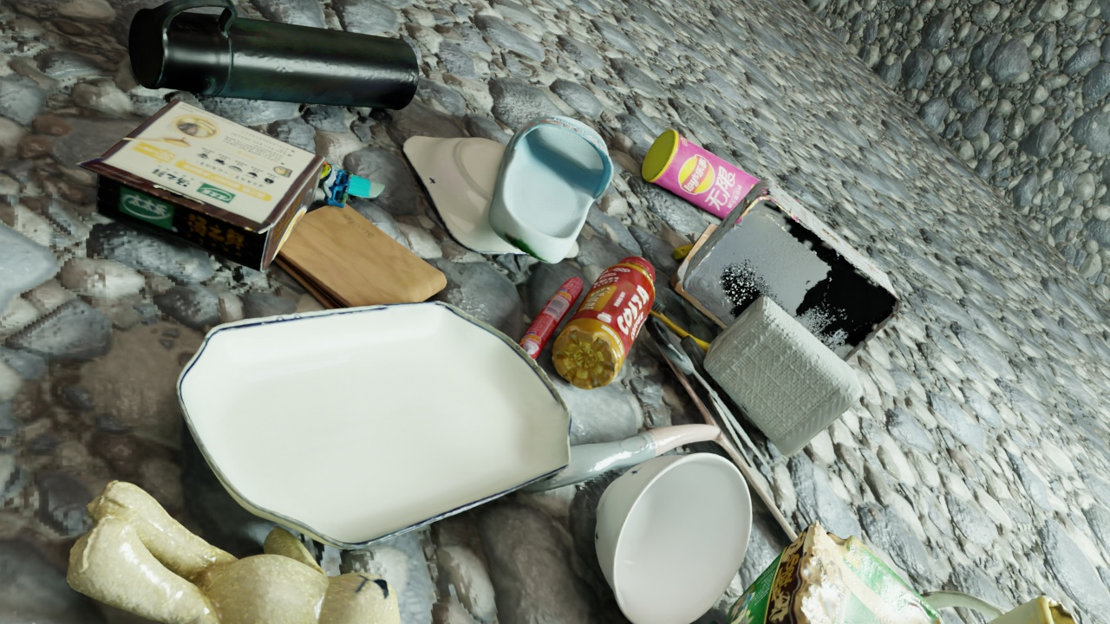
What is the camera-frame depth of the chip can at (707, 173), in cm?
103.9
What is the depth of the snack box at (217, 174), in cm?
53.6
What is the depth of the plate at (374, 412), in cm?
49.4
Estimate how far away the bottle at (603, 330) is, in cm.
70.1
